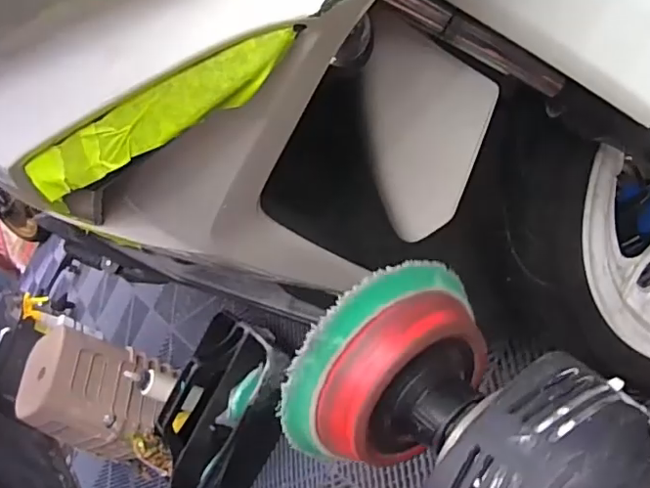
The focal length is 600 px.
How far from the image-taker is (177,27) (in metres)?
0.149

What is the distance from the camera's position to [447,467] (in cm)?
15.9

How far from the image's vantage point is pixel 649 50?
24.1cm

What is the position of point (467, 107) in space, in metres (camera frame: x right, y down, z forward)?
(0.080, -0.075, 0.325)

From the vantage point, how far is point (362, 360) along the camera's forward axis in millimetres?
192

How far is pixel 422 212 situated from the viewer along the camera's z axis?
0.376 m

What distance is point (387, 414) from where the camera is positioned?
0.654ft

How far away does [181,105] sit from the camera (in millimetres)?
163

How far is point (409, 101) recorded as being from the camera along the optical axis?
334 mm

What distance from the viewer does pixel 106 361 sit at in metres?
1.243

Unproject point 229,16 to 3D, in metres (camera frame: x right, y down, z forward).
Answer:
(-0.025, -0.057, 0.144)
